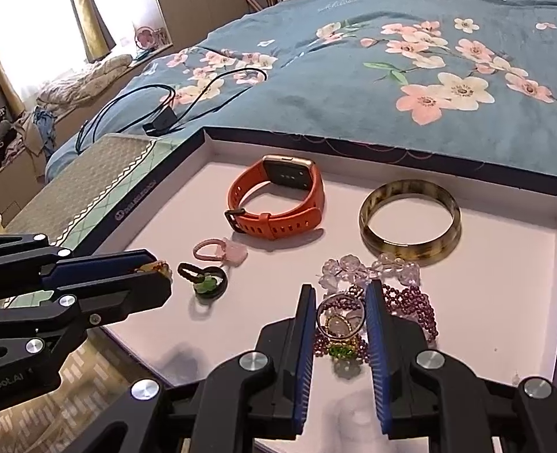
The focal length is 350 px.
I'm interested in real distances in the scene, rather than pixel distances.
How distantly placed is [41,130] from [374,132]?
2006mm

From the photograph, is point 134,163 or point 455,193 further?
point 134,163

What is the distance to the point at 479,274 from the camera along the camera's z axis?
0.543 ft

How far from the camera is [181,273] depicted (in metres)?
0.198

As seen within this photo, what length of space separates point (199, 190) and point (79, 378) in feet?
0.585

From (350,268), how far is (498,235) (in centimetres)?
9.1

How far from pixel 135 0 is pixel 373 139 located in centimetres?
251.0

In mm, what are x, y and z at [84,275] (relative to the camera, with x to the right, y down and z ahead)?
(-94, 24, 150)

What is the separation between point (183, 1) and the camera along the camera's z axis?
82.11 inches

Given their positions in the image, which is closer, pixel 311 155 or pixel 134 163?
pixel 311 155

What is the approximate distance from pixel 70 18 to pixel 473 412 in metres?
2.775

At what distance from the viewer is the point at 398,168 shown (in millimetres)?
220

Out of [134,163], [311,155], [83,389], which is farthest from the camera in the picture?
[134,163]

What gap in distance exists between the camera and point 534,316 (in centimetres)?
13.8

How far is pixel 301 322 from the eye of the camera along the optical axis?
0.100 metres

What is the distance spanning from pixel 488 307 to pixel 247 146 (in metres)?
0.222

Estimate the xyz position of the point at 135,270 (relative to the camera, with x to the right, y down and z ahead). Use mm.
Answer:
(-70, 22, 162)

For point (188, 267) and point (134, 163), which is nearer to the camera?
point (188, 267)

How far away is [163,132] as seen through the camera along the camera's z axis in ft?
2.230

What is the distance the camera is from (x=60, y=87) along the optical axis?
1743 millimetres

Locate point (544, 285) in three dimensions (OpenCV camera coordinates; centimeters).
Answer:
(13.8, 3.4, 14.6)

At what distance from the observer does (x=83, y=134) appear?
2.918 feet

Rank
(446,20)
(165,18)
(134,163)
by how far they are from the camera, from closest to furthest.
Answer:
1. (134,163)
2. (446,20)
3. (165,18)
